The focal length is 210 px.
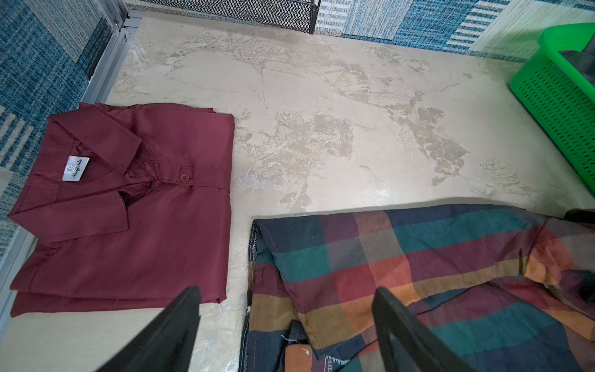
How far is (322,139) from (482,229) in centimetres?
27.1

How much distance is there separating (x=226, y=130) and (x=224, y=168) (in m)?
0.061

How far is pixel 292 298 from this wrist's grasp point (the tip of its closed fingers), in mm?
181

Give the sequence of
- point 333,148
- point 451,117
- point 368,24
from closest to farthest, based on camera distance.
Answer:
point 333,148, point 451,117, point 368,24

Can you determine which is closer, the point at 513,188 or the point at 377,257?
the point at 377,257

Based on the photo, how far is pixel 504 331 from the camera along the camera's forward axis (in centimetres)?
26.1

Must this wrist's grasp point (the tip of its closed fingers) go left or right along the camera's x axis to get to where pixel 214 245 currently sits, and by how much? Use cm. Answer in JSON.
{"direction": "left", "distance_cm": 8.9}

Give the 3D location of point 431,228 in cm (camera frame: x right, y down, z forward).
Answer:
(21.6, 6.7, 30.6)

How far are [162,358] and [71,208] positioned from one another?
0.933 feet

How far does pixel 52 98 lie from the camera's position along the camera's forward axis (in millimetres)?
346

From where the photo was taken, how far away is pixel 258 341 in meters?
0.237

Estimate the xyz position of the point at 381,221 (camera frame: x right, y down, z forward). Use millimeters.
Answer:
(140, 56, 302)

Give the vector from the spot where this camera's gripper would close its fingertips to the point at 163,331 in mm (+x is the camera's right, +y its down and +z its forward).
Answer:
(-39, -4, -26)

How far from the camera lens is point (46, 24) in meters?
0.329

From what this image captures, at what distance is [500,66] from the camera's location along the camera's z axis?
1.691ft

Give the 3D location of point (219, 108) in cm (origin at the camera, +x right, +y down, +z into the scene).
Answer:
(-11.7, -11.8, 36.9)

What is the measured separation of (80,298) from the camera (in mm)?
232

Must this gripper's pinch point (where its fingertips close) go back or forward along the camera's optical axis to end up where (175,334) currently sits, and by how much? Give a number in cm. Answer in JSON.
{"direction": "back", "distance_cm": 2.1}

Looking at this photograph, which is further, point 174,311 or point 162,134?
point 162,134

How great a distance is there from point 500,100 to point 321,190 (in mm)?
483

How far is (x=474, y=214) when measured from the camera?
0.313 m

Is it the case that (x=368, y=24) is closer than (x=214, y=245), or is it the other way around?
(x=214, y=245)

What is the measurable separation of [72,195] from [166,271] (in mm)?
149

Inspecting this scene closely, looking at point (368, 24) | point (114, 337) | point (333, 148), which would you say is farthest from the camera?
point (368, 24)

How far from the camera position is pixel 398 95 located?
0.435 meters

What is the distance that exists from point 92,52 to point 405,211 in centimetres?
64.6

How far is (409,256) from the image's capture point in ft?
0.934
